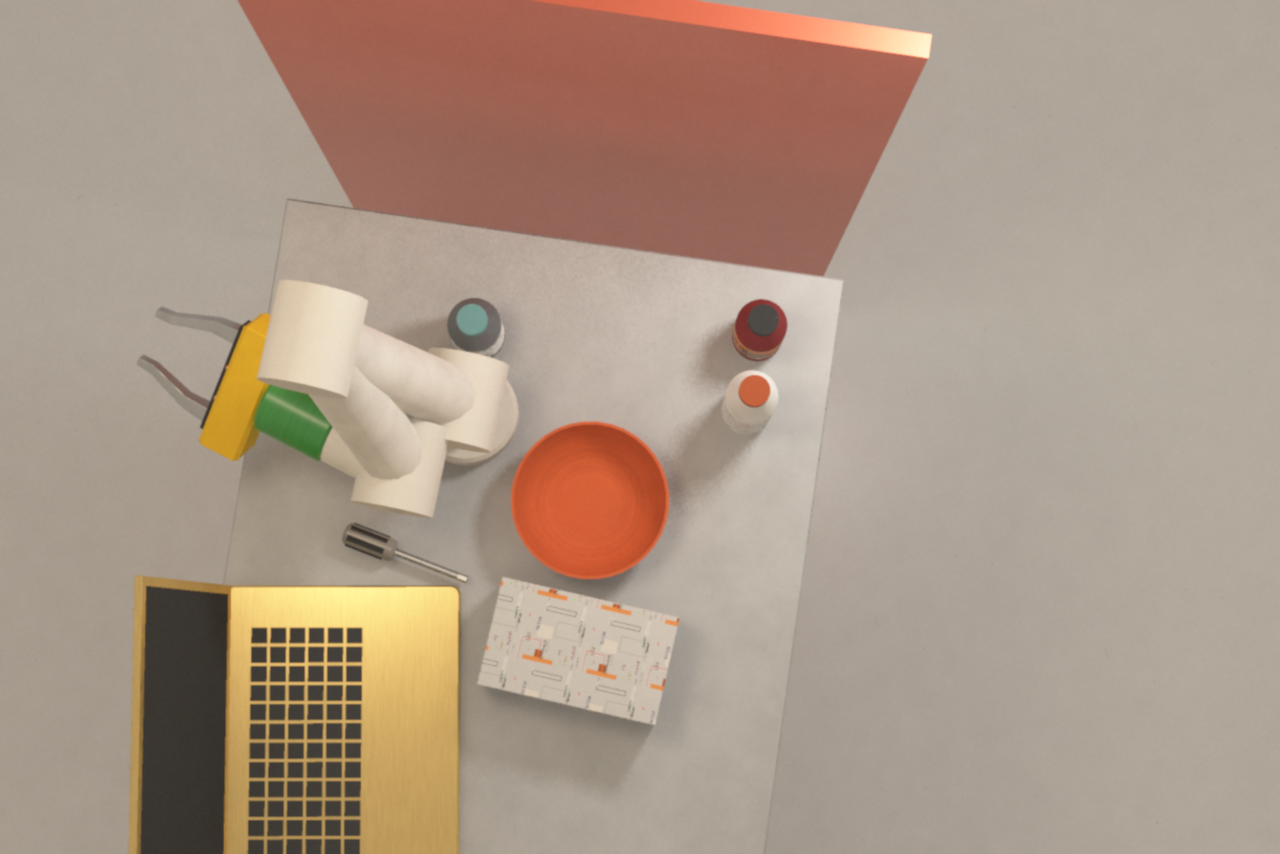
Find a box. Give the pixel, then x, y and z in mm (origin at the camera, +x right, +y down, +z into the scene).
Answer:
(578,651), at (-60, 219, 2308)

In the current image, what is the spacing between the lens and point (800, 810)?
326.9 cm

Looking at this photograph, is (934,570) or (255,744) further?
(934,570)

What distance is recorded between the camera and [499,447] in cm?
236.3

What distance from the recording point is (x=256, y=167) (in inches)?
132.48

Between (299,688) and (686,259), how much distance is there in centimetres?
58.4

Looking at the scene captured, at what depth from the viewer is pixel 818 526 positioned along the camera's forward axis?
3313 mm

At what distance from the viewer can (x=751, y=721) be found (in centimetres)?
236.7

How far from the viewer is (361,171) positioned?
2.747m

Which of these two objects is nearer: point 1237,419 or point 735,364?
point 735,364

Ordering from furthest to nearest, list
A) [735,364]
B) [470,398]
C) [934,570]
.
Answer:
[934,570], [735,364], [470,398]

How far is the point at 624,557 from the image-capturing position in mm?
2359

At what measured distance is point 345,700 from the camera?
7.726 feet

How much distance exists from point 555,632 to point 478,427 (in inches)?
8.73

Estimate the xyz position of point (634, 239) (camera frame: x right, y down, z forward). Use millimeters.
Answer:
(-7, -232, 2915)

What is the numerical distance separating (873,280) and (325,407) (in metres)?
1.417

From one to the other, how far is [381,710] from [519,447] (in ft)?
0.977

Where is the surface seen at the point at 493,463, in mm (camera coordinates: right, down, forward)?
(-149, 37, 2394)
